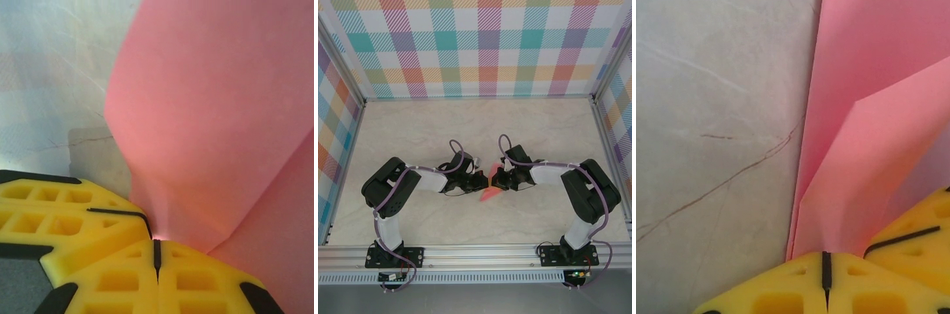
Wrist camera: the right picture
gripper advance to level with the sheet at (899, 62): 31 mm
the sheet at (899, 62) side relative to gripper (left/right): right
